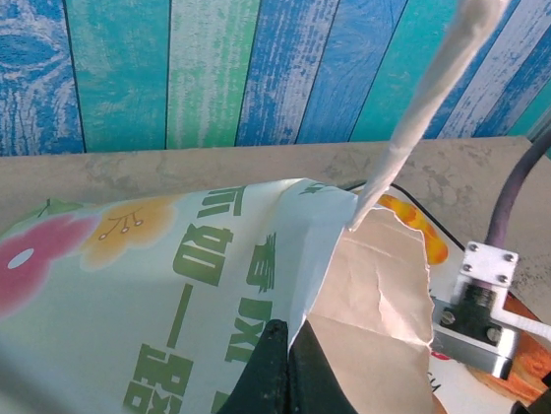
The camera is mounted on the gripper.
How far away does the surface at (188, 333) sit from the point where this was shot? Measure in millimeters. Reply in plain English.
Approximately 158 millimeters.
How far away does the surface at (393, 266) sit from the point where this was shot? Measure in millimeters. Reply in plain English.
Approximately 149 millimeters.
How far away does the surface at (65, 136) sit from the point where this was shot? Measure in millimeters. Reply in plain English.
Approximately 450 millimeters.
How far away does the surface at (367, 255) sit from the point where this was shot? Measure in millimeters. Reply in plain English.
Approximately 148 millimeters.
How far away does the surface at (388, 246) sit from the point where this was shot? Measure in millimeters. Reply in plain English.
Approximately 150 millimeters.
